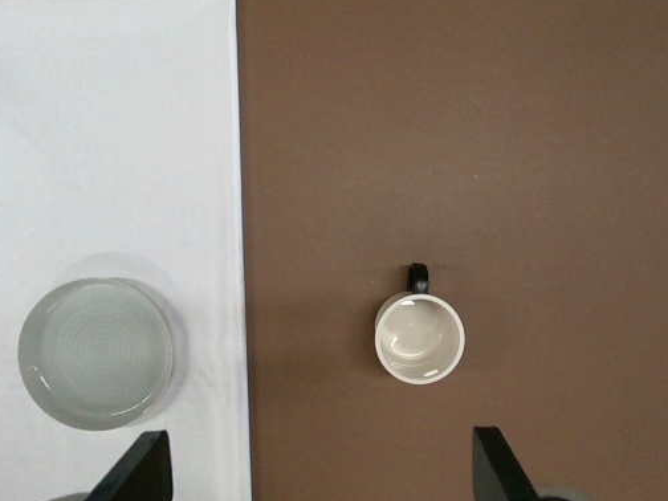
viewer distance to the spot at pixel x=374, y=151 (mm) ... 622
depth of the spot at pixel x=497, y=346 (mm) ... 619
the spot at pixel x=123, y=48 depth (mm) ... 633
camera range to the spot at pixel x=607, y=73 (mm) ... 609
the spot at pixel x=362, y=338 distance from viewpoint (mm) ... 626
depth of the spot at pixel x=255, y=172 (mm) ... 629
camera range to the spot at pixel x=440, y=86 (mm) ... 618
